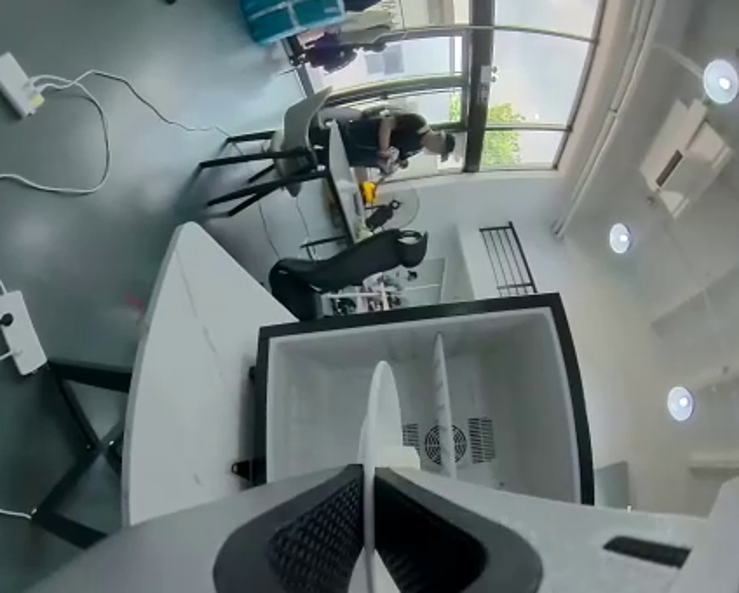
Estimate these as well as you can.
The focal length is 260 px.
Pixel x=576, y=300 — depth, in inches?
160.5
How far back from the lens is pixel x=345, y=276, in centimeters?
133.5
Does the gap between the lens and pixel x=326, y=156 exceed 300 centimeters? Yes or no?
no
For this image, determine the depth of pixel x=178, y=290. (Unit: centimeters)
28.2
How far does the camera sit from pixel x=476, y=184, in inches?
173.2
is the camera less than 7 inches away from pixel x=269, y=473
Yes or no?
no
